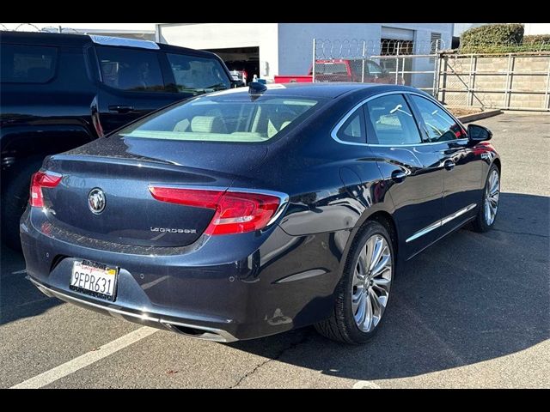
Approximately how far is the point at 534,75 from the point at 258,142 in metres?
18.1

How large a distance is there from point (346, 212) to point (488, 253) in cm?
262

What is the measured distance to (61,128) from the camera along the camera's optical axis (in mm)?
4812

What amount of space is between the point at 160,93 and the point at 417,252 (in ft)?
11.9

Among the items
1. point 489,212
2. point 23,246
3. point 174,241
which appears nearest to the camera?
point 174,241

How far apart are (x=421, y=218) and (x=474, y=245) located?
156cm

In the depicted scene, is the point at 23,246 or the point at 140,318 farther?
the point at 23,246

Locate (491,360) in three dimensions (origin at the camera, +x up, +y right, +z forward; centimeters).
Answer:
(-93, 129, 306)

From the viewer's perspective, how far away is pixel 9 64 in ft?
15.3

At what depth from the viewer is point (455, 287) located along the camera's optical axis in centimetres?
412

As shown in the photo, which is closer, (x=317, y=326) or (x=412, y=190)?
(x=317, y=326)

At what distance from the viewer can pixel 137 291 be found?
2598mm

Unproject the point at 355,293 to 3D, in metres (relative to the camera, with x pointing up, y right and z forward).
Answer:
(-0.55, 0.50, 3.17)

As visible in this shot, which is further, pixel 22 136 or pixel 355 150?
pixel 22 136

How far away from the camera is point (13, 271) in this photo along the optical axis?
14.7 feet

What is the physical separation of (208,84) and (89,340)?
4.35 m

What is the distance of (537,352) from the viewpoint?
3174 millimetres

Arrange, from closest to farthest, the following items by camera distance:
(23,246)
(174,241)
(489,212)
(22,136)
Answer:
(174,241), (23,246), (22,136), (489,212)

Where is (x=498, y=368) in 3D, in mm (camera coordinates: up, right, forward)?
(-948, 1298, 2980)

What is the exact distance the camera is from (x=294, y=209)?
2611 millimetres

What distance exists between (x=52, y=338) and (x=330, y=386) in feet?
5.96

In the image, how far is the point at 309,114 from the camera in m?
3.20

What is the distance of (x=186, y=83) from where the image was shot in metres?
6.49
